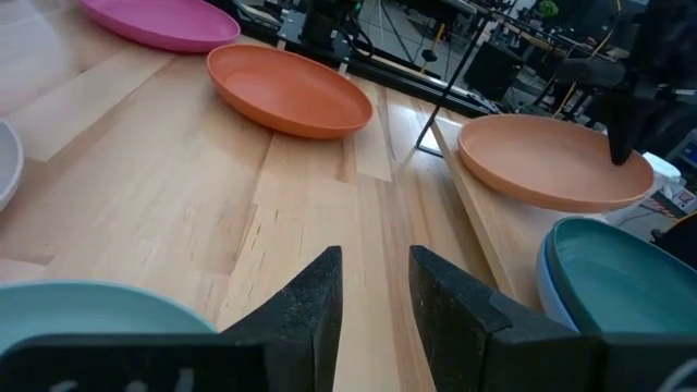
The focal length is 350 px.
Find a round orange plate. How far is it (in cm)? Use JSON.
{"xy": [281, 88], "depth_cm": 43.5}
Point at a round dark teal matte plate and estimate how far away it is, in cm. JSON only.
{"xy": [625, 284], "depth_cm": 28.5}
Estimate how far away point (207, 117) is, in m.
0.343
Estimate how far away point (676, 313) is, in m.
0.273
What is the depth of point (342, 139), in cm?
40.7
